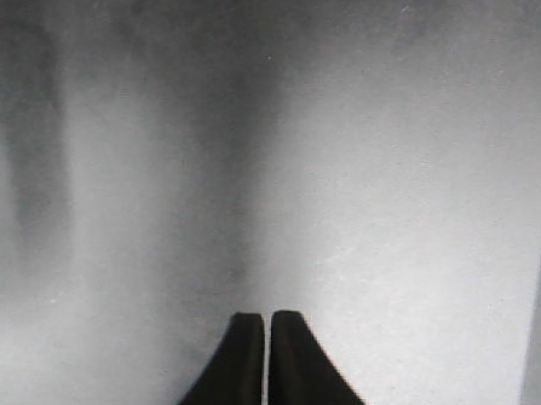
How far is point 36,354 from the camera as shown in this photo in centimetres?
25.9

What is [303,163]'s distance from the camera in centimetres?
23.0

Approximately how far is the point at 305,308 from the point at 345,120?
0.284 ft

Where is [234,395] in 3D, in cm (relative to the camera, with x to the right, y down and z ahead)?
(-0.5, 2.7, 8.4)

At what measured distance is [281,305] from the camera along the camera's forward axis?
0.809ft

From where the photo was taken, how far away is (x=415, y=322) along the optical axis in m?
0.241

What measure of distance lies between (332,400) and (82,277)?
0.187m

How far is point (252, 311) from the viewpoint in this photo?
26.1 cm

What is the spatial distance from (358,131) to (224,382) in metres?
0.151

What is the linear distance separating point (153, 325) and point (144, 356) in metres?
0.015

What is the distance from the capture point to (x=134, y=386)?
9.86 inches

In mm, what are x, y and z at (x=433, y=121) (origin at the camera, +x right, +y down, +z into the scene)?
(61, -30, 224)

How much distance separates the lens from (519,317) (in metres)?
0.226

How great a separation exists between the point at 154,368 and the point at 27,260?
0.067 meters

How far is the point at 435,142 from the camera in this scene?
22.8cm

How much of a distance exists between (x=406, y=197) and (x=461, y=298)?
51 millimetres

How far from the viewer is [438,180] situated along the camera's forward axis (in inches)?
9.21

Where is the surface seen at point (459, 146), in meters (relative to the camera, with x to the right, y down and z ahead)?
(0.071, -0.021, 0.229)
